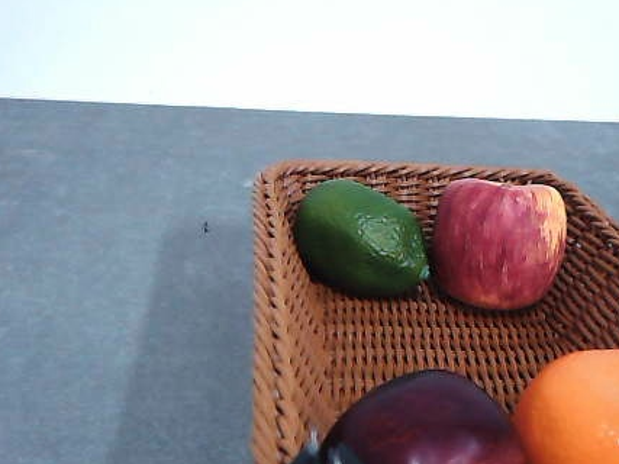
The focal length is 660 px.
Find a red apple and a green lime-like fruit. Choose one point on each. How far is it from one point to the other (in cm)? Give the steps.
Red apple: pixel (500, 232), depth ≈ 33.3 cm
Green lime-like fruit: pixel (358, 239), depth ≈ 34.9 cm
Gap across the image ≈ 7.1 cm
Depth gap = 34.9 - 33.3 = 1.6 cm
Straight-line distance = √(gap across the image² + depth gap²) = √(7.1² + 1.6²) = 7.3 cm
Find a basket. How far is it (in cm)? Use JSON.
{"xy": [326, 345], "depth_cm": 33.4}
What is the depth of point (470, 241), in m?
0.340
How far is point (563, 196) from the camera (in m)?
0.398
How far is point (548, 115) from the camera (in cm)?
74.9
